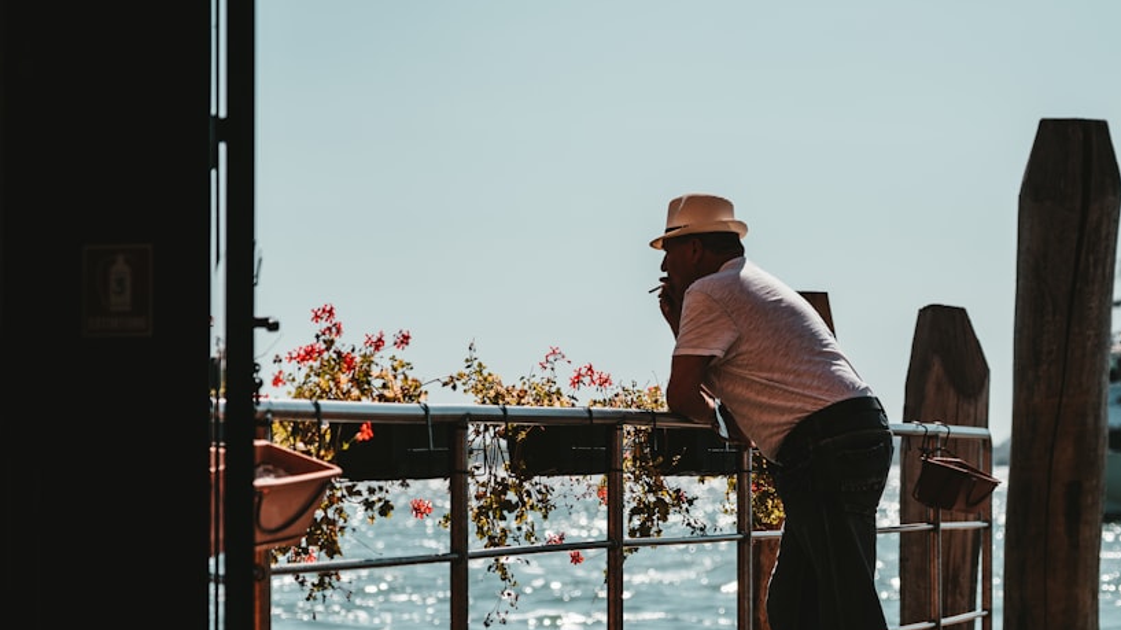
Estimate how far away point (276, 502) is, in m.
6.398
